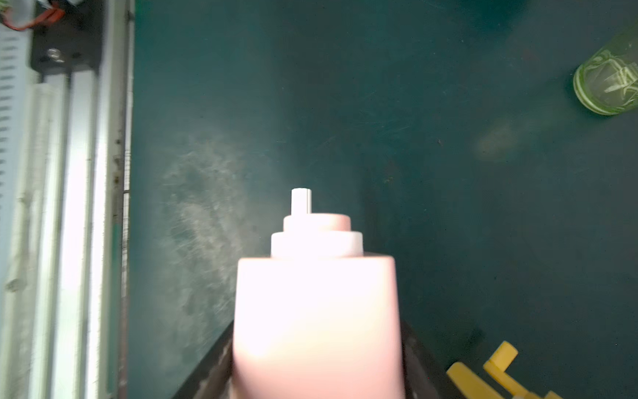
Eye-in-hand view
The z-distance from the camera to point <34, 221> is 0.239 meters.
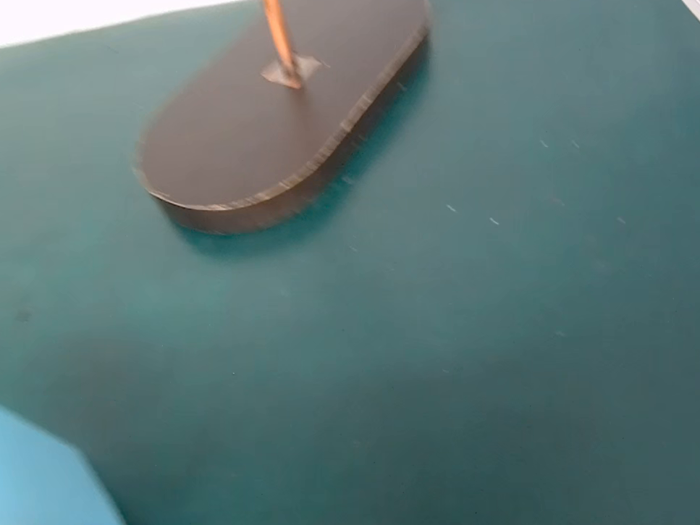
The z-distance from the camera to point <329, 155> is 0.263 meters.
